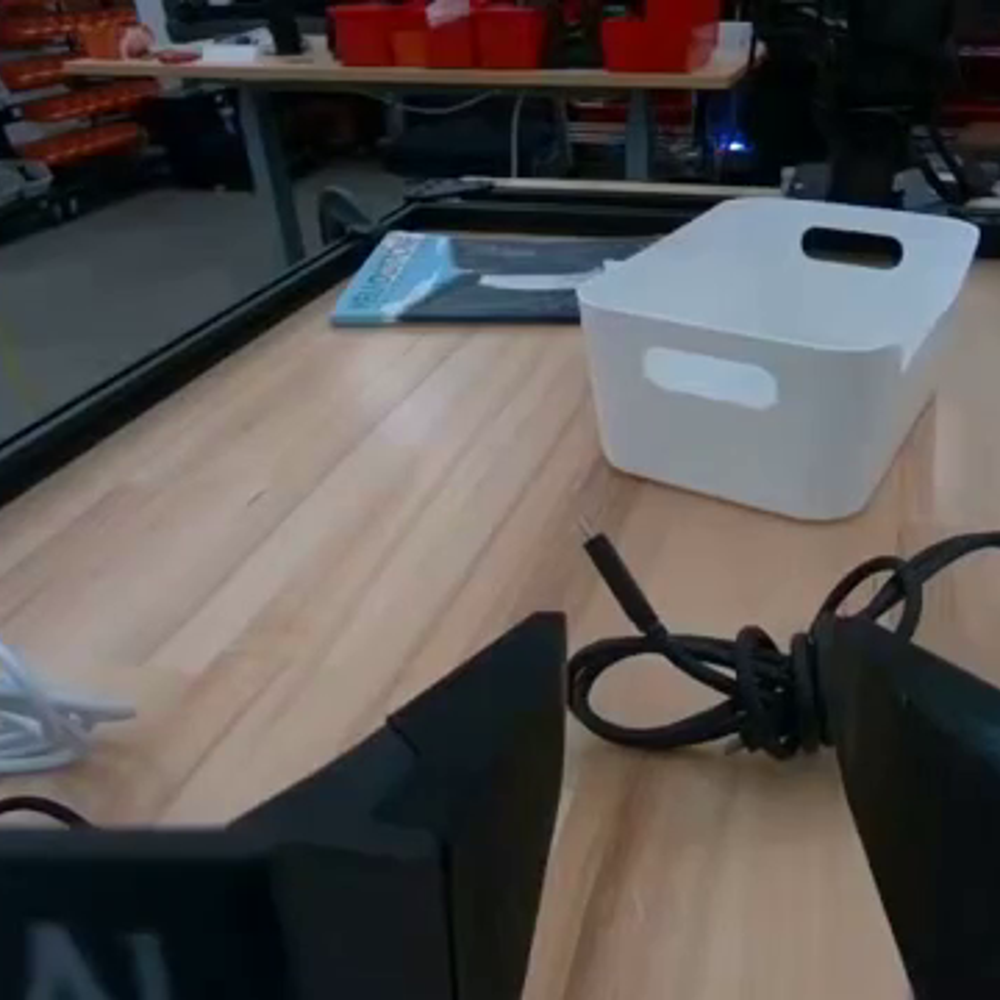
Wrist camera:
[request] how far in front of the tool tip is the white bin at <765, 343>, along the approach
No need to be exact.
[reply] 26 cm
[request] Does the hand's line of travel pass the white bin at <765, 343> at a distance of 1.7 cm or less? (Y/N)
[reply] N
